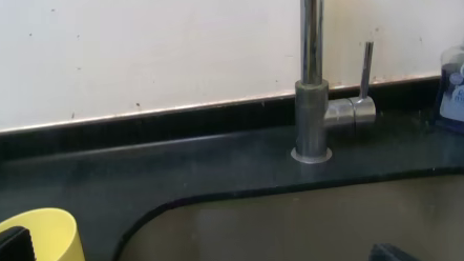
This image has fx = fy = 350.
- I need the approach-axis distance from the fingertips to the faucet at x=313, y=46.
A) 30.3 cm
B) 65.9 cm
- A) 30.3 cm
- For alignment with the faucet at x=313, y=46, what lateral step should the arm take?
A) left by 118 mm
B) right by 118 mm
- B) right by 118 mm
